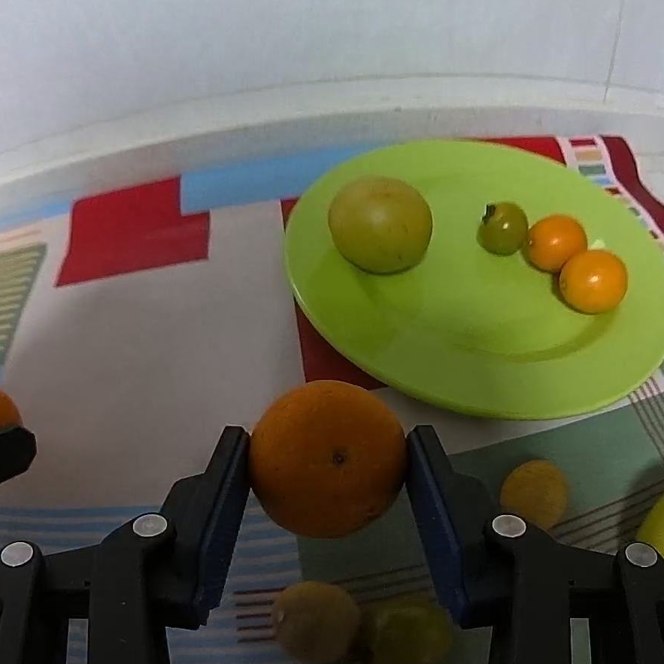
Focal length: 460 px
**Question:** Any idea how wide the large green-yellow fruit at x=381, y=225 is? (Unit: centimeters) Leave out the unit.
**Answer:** 5.0

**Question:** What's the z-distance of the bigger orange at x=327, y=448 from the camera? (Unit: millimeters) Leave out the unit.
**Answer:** 102

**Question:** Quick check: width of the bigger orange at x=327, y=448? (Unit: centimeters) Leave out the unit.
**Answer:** 3.9

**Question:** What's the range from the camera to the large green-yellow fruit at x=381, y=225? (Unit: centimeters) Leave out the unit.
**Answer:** 21.3

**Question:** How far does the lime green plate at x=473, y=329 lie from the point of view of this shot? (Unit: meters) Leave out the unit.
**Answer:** 0.214

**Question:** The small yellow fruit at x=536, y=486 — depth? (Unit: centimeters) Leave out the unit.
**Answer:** 14.2

